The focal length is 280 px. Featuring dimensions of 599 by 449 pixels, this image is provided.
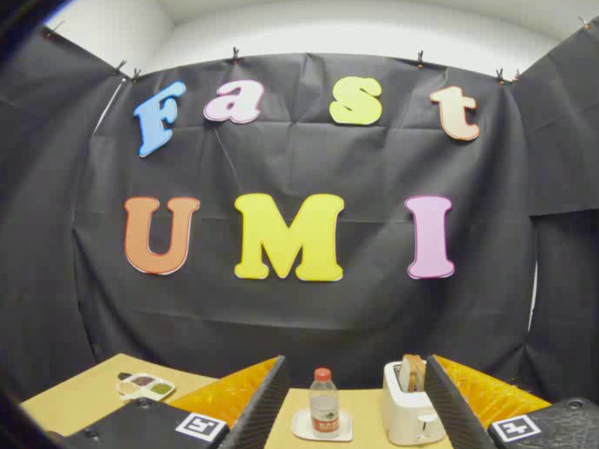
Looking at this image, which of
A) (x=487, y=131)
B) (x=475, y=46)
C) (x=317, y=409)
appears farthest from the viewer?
(x=475, y=46)

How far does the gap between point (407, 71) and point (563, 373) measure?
140.4cm

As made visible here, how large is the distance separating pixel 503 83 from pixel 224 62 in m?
1.24

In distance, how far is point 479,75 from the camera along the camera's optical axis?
0.86 meters

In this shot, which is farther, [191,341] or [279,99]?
[279,99]

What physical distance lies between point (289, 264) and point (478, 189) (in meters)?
0.69

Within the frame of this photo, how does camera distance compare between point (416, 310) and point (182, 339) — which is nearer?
point (416, 310)

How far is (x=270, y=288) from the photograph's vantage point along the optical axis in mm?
844

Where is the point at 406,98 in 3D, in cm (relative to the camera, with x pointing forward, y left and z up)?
(91.1, -37.7, 56.5)

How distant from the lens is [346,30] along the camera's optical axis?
1.01 m

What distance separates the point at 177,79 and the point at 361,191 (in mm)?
1054

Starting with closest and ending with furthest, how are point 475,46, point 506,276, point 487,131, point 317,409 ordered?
point 317,409 → point 506,276 → point 487,131 → point 475,46

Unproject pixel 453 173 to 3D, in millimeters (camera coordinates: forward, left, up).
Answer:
(817, -505, 203)

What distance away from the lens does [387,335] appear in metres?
0.77

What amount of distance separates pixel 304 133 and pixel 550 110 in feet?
2.91

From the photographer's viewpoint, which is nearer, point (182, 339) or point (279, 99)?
point (182, 339)

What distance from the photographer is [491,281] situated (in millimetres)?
723

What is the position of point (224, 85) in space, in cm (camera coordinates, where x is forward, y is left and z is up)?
(99.6, 35.0, 65.4)

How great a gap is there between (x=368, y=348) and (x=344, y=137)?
31.28 inches

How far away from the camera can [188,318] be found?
0.85 metres

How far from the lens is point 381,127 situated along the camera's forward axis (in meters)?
0.90

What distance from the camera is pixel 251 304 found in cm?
84.0

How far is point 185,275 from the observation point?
0.87 metres
